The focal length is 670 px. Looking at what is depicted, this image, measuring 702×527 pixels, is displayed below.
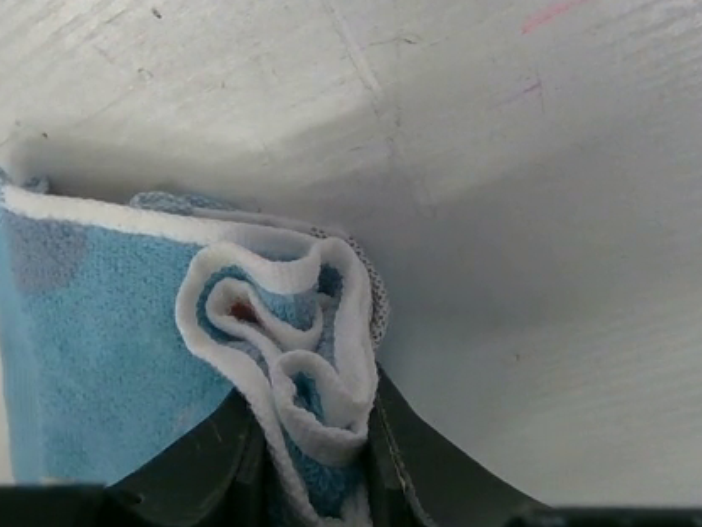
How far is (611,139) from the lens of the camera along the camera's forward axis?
13.5cm

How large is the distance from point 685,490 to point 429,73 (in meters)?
0.134

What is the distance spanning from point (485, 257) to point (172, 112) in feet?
0.259

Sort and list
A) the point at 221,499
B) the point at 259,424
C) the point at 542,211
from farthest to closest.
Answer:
the point at 542,211 → the point at 259,424 → the point at 221,499

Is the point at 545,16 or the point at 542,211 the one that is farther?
the point at 542,211

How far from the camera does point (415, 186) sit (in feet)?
0.490

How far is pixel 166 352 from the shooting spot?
16.4cm

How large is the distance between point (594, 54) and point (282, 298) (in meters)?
0.075

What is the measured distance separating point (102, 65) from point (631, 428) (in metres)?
0.158

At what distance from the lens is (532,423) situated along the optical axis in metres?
0.179

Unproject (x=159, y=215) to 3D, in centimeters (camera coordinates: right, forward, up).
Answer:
(-4.4, 15.0, 1.1)

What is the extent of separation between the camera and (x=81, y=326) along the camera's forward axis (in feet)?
0.543

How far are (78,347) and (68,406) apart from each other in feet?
0.075

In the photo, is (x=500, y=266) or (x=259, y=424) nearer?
(x=259, y=424)

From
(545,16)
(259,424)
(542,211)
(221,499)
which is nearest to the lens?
(221,499)

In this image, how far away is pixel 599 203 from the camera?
5.61 inches

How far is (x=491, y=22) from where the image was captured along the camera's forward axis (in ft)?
0.420

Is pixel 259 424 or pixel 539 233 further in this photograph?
pixel 539 233

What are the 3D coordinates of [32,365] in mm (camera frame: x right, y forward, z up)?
(-87, 177, -28)

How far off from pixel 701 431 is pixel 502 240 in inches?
2.95

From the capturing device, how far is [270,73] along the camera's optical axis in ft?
0.467

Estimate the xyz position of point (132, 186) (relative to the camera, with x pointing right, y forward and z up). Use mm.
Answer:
(-55, 165, 19)

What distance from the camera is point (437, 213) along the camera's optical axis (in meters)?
0.152
